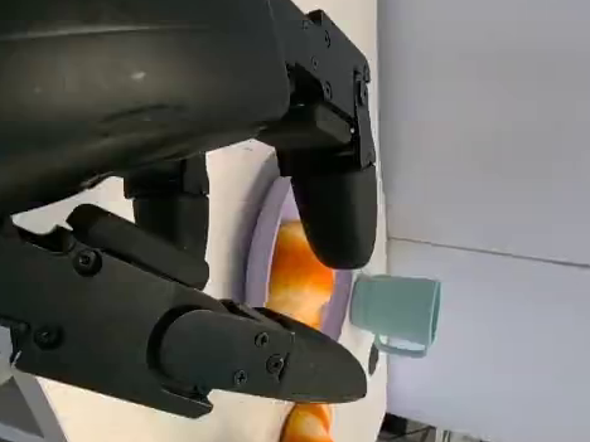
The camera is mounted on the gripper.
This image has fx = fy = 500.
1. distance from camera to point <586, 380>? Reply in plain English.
Close to 66.8 centimetres.
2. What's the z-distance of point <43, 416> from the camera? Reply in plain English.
21.2 centimetres from the camera.
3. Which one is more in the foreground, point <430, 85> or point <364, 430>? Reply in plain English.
Point <430, 85> is nearer the lens.
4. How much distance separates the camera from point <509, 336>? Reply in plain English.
The camera is 70.4 centimetres from point <509, 336>.
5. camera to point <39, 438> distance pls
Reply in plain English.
Looks like 85.6 centimetres.
